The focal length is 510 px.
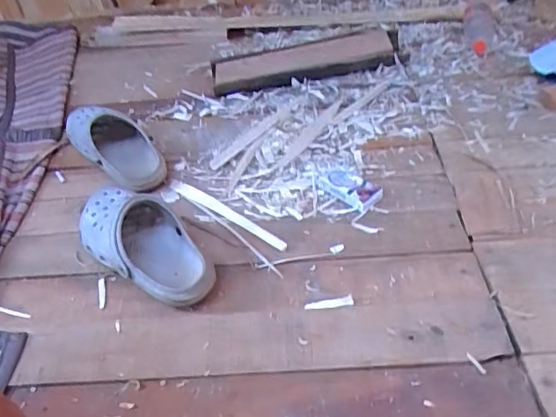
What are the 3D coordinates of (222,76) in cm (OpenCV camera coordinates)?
(-12.3, -29.0, 113.1)

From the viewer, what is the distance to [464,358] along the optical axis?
0.60 meters

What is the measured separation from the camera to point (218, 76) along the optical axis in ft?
3.70

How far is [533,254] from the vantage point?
0.71m

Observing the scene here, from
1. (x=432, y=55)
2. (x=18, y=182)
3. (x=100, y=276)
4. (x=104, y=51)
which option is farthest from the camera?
(x=104, y=51)

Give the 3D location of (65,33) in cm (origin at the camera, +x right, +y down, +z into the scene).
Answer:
(-56.0, -46.1, 135.4)

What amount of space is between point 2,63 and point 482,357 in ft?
4.17

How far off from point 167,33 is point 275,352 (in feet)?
3.10

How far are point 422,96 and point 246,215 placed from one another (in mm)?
459

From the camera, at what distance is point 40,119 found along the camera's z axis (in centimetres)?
107.1

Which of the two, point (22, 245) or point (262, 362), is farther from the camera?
point (22, 245)

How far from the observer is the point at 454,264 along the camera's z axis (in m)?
0.72

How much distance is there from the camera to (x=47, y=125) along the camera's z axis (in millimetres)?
1052

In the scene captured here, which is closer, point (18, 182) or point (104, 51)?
point (18, 182)

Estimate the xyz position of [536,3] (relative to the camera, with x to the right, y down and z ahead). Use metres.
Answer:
(0.634, -0.502, 1.261)

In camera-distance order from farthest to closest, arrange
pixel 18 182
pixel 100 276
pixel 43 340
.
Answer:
pixel 18 182 > pixel 100 276 > pixel 43 340

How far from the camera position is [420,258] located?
73.0 cm

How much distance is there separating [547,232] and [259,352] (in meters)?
0.45

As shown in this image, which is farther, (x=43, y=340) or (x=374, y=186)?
(x=374, y=186)

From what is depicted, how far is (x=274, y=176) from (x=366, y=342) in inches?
14.49

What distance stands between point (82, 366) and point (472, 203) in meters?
0.60

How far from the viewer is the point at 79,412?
592 mm

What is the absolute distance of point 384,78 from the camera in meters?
1.09
